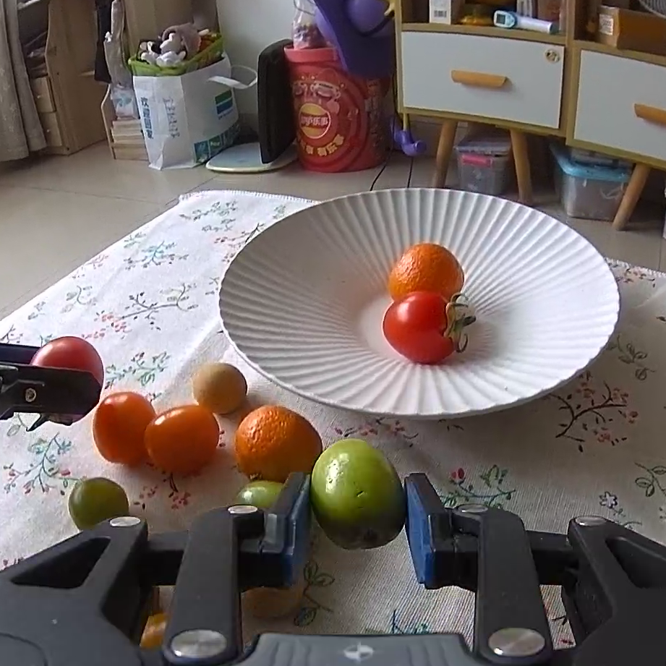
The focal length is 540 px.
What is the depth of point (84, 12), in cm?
158.1
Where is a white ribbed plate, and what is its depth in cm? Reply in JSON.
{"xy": [304, 304], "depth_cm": 29.1}
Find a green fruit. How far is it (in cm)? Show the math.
Position in the image: (358, 501)
Opposite edges: (357, 439), (357, 548)
Size in pixels = 548 - 439 = 109 px
Actual size ≈ 2.8 cm
Distance from the camera = focal length × actual size / size in pixels = 540 × 2.8 / 109 = 13.9 cm
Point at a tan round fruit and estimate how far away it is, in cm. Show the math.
Position in the image: (218, 387)
Opposite edges: (195, 373), (245, 402)
Size in pixels = √((245 - 195)² + (402 - 373)²) = 58 px
Actual size ≈ 2.8 cm
Distance from the camera = focal length × actual size / size in pixels = 540 × 2.8 / 58 = 26.1 cm
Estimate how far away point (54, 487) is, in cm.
22.6
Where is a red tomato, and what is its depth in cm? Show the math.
Position in the image: (419, 327)
Opposite edges: (388, 308), (463, 346)
Size in pixels = √((463 - 388)² + (346 - 308)²) = 84 px
Actual size ≈ 4.0 cm
Distance from the camera = focal length × actual size / size in pixels = 540 × 4.0 / 84 = 25.7 cm
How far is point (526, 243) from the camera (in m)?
0.307
